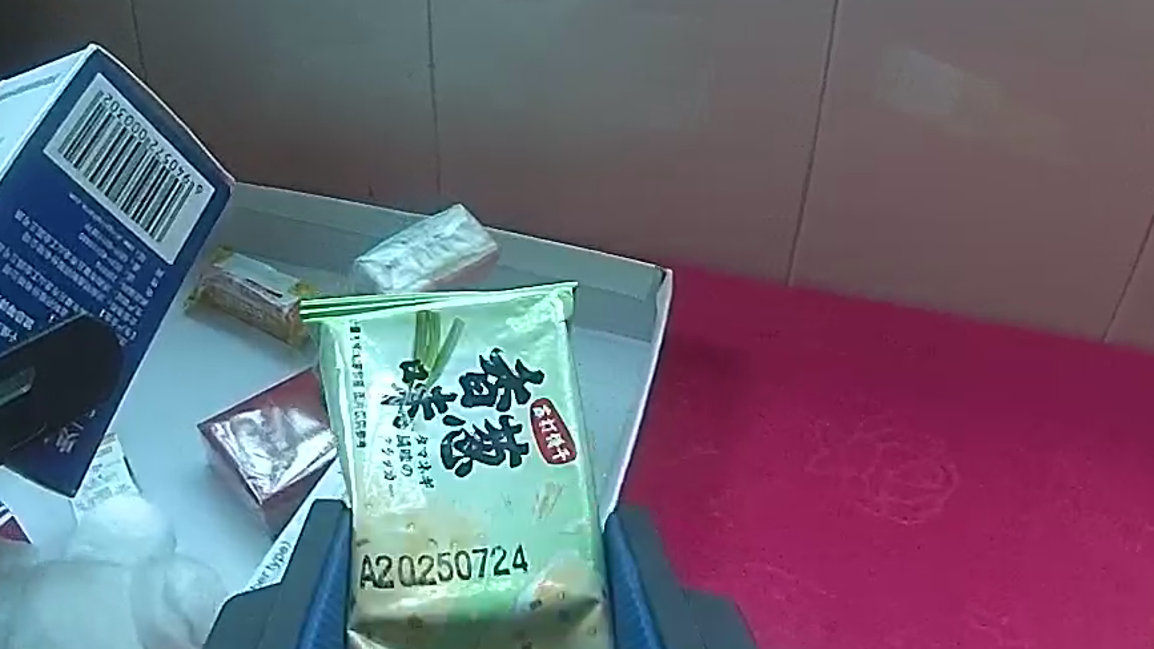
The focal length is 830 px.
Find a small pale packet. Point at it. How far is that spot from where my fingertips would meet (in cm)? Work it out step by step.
Where the fingertips would meet: pixel (486, 540), depth ≈ 12.9 cm
Small pale packet: pixel (425, 249), depth ≈ 27.1 cm
Ahead = object depth − fingertip depth = 27.1 − 12.9 = 14.2 cm
Right of the fingertips ≈ -1.9 cm
Down from the fingertips ≈ -5.8 cm
Total distance = √(ahead² + right² + down²) = √(14.2² + (-1.9)² + (-5.8)²) = 15.5 cm
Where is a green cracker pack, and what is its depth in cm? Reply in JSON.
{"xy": [471, 475], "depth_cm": 12.3}
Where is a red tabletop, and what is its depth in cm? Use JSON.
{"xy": [957, 475], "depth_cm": 30.5}
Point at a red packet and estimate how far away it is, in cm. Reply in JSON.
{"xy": [272, 442], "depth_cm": 29.9}
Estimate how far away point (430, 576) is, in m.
0.113
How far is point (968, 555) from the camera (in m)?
0.273
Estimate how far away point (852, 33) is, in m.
0.334
